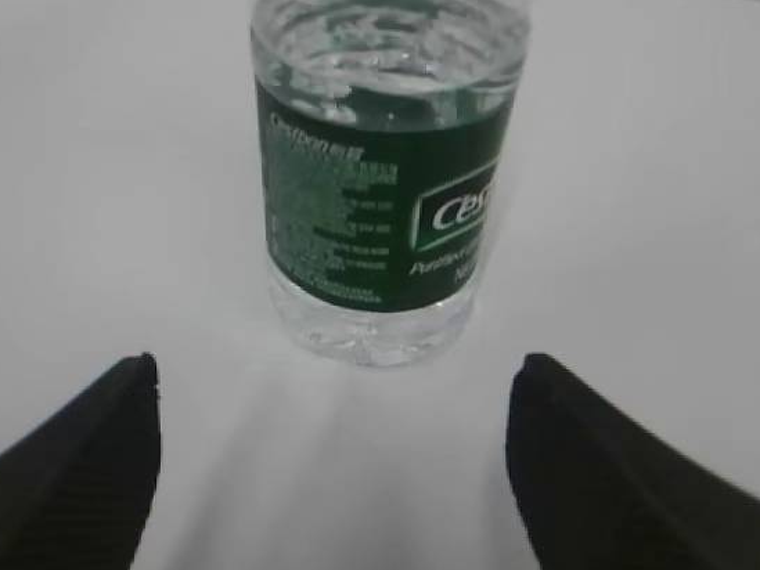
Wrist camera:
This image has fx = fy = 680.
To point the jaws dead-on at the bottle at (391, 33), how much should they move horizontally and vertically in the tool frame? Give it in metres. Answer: To center the bottle at (391, 33) on the tool axis, the gripper moves 0.013 metres to the right and 0.055 metres up.
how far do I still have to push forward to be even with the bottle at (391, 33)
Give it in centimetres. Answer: Roughly 3.7 centimetres.
